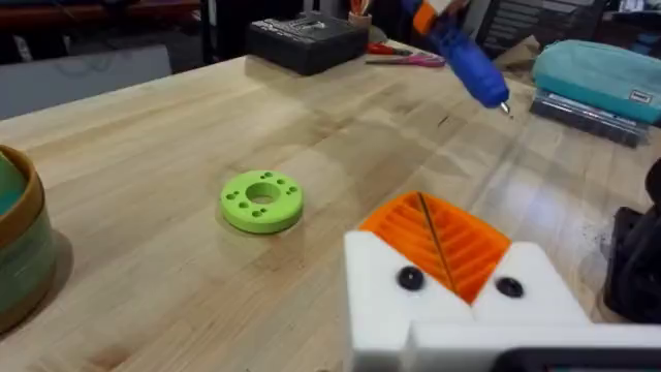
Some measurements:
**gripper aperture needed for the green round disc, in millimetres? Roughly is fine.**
About 85mm, judging by the image.

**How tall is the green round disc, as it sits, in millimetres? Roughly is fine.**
I'd say 21mm.

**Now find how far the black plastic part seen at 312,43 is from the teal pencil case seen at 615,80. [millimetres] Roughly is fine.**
Close to 548mm.

